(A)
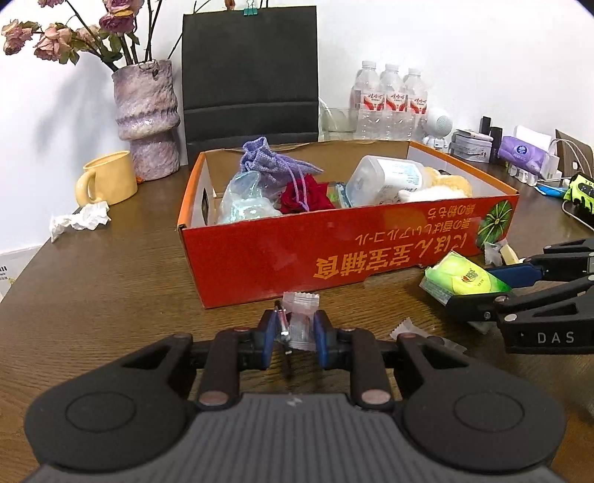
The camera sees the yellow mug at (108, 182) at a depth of 38.0 cm.
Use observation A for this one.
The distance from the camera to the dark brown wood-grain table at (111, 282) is 23.0 cm.
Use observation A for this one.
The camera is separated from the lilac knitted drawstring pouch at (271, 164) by 26.1 cm.
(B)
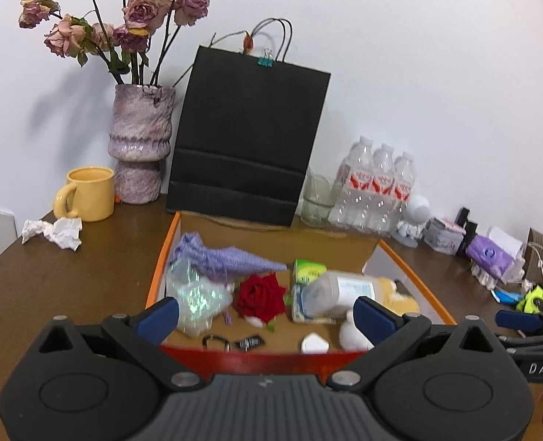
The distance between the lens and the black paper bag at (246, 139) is 49.1 cm.
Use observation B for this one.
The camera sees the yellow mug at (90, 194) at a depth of 39.5 cm.
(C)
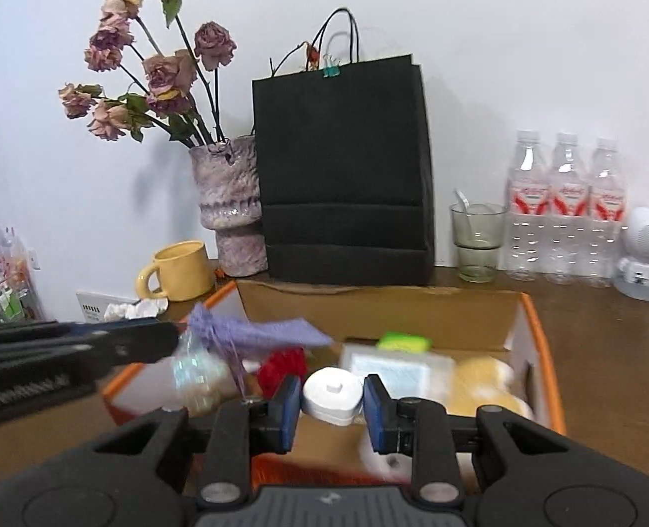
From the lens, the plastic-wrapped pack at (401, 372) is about 25.1 cm away.
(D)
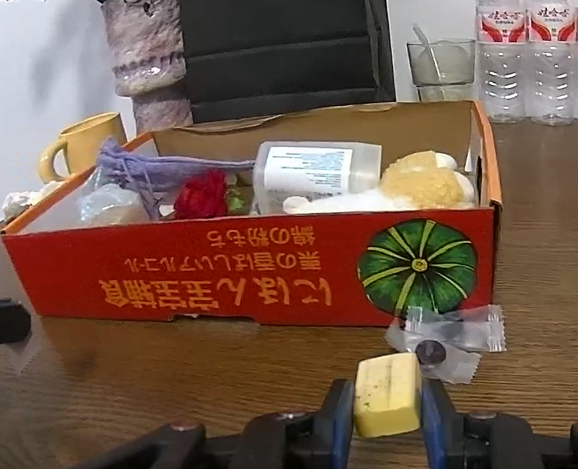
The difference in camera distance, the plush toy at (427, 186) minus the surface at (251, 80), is -33.4 cm.
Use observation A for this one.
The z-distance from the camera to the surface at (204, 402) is 5.6 cm.
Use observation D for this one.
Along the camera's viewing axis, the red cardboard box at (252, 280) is 27.0 cm out.
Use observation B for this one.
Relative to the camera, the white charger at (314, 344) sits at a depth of 27.5 cm.
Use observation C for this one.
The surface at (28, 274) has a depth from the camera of 138.2 cm.
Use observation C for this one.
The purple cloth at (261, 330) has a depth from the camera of 33.6 cm.
